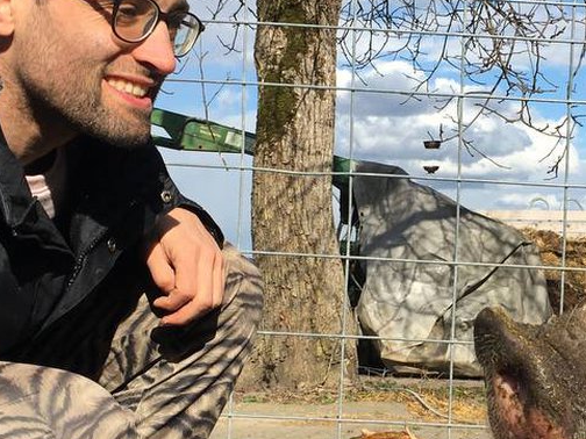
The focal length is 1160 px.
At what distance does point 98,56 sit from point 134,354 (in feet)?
2.85

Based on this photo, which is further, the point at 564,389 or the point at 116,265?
the point at 116,265

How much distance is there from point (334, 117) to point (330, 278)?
3.35ft

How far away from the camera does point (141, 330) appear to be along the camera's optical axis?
302 cm

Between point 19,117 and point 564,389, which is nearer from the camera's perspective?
point 564,389

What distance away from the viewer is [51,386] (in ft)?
8.53

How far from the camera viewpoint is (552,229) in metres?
10.1

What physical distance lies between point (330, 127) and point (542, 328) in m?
5.28

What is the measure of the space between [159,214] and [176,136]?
2.53 meters

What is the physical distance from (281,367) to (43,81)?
4.40 meters

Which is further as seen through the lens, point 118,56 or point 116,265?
point 116,265

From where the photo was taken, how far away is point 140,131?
254 centimetres

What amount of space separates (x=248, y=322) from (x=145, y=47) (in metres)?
0.85

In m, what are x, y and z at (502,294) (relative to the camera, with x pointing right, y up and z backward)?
(1.51, -0.54, -8.26)

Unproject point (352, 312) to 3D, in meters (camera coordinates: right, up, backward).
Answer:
(0.41, -0.64, -7.93)

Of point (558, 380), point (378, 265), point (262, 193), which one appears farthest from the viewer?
point (378, 265)

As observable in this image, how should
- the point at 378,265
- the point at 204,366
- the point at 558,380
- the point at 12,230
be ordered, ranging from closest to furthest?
the point at 558,380 → the point at 12,230 → the point at 204,366 → the point at 378,265

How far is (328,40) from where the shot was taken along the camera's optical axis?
6.47 m

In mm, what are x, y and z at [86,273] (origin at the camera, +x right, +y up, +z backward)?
(-451, -122, -2685)

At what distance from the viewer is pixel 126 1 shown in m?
2.46

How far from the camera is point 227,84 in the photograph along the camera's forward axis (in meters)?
4.56

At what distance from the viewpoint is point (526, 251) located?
329 inches

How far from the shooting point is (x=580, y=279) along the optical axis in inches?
357
